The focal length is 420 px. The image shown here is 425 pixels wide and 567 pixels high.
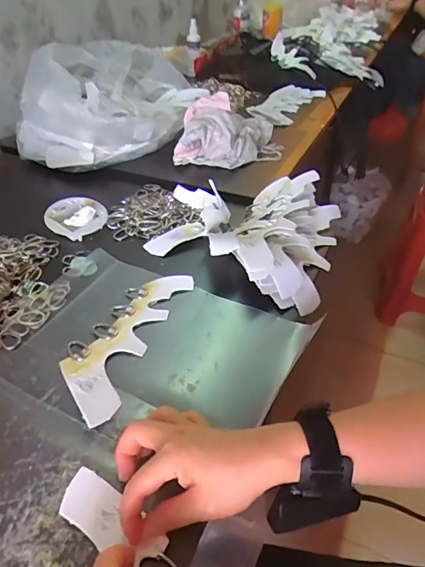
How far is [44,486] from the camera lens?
1.133 ft

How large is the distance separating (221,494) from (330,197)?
1.851 meters

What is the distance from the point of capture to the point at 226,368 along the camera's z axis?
43.3 cm

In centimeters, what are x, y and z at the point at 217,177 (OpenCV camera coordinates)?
(0.9, -19.1, 76.2)

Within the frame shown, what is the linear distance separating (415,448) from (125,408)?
24.6 centimetres

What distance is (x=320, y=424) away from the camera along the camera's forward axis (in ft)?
0.995

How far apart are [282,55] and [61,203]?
84.3 cm

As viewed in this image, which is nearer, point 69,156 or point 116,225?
point 116,225

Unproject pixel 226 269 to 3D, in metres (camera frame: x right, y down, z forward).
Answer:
(0.018, -0.018, 0.560)

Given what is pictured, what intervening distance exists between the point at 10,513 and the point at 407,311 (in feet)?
4.639

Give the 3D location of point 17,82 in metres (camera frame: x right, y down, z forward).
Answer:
(-0.426, -0.437, 0.922)

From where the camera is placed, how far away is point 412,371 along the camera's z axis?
1289 mm

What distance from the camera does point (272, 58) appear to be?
46.27 inches

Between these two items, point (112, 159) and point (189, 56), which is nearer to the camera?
point (112, 159)

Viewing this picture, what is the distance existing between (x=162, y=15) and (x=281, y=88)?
0.459 m

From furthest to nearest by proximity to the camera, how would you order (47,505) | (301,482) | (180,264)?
(180,264)
(47,505)
(301,482)

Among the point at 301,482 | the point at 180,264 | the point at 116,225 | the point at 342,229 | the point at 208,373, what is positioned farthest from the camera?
the point at 342,229

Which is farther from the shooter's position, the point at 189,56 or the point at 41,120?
the point at 189,56

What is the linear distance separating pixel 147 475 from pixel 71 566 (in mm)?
83

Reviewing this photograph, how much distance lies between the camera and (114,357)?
44.2cm

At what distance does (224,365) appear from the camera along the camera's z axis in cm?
43.4

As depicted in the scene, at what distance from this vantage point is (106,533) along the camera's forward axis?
1.036 ft

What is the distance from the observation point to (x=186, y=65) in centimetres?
128.9
